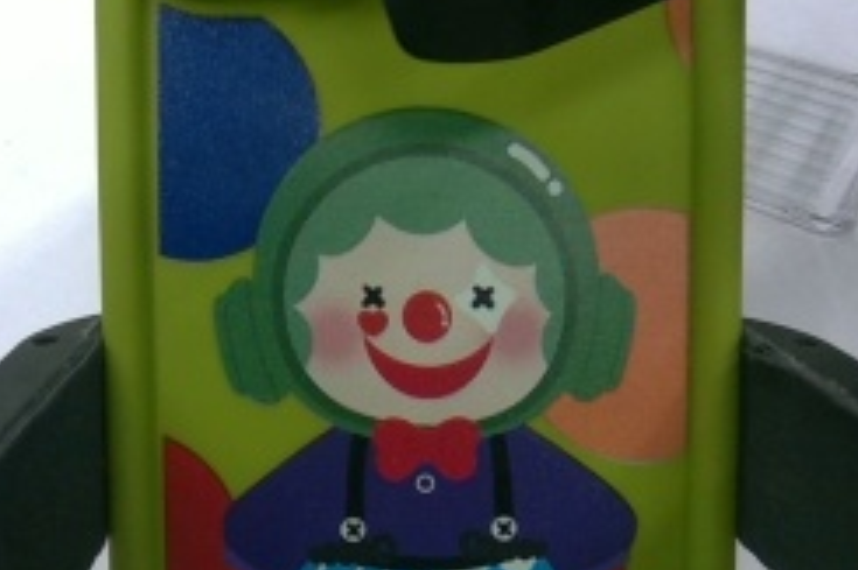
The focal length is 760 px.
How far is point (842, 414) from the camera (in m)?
0.070
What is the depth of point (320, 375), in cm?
8.2
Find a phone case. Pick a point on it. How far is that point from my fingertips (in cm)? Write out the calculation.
Where the fingertips would meet: pixel (415, 354), depth ≈ 11.4 cm
Phone case: pixel (425, 243), depth ≈ 8.1 cm
Ahead = object depth - fingertip depth = 8.1 - 11.4 = -3.3 cm
Right of the fingertips ≈ -0.2 cm
Down from the fingertips ≈ -1.4 cm
Total distance = sqrt(ahead^2 + right^2 + down^2) = sqrt((-3.3)^2 + (-0.2)^2 + (-1.4)^2) = 3.6 cm
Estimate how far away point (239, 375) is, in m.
0.082
